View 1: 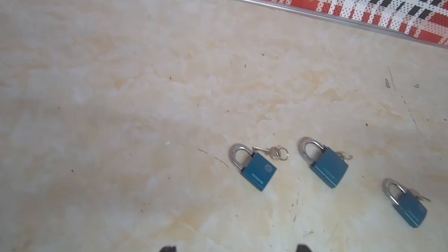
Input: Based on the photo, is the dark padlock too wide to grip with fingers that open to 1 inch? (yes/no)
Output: Yes.
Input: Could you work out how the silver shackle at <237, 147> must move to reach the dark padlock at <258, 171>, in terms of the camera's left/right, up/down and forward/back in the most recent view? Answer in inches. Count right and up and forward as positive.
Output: (1.0, -1.1, -0.7)
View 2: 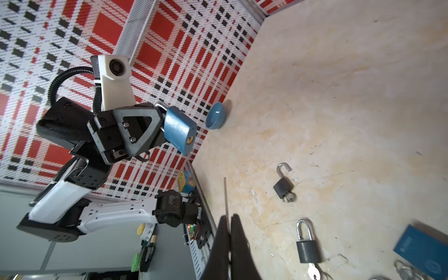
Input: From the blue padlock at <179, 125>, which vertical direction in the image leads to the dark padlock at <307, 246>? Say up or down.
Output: down
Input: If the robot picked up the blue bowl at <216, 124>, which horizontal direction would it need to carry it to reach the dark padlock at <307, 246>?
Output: right
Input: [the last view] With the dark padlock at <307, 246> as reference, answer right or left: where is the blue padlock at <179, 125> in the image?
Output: left
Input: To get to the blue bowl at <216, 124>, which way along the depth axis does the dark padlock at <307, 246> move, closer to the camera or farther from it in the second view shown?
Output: farther
